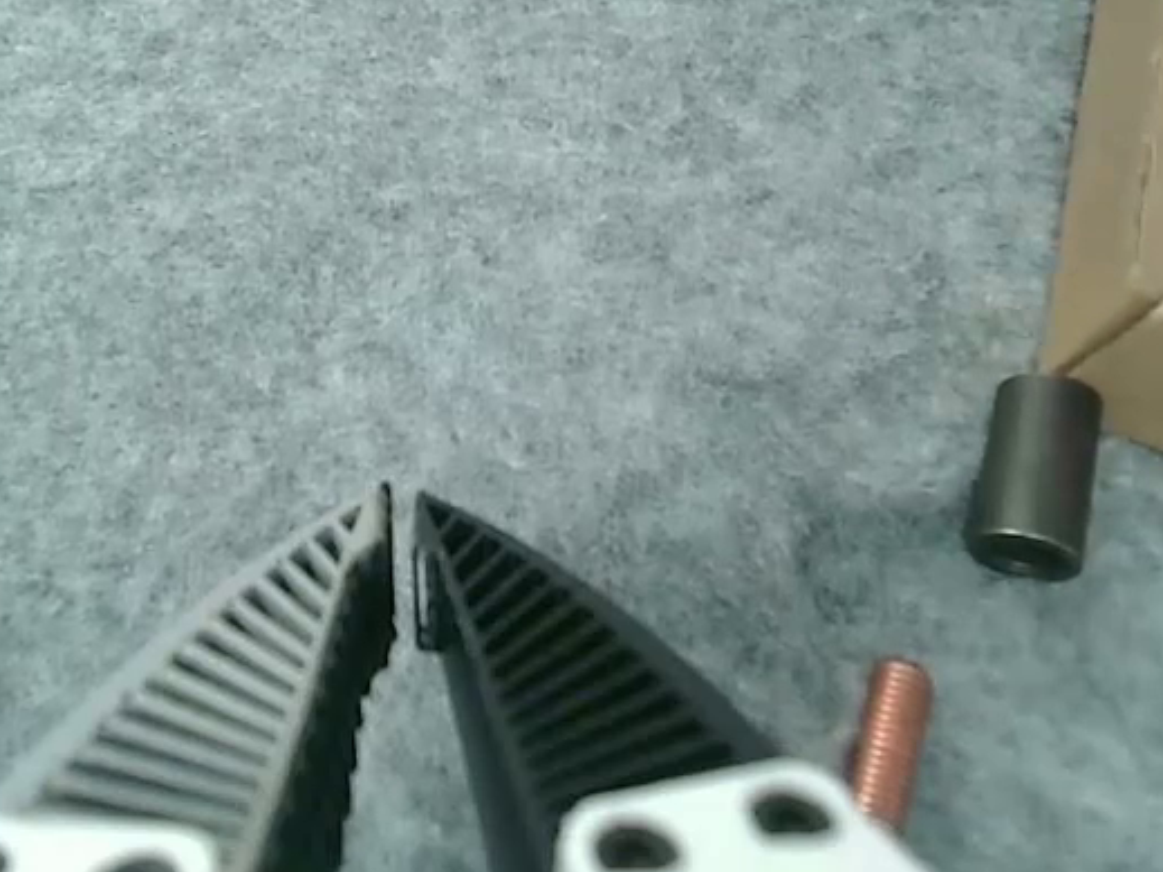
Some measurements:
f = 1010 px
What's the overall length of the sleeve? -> 3.6 cm
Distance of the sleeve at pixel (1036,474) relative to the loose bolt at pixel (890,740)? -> 5.4 cm
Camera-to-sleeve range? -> 17.7 cm
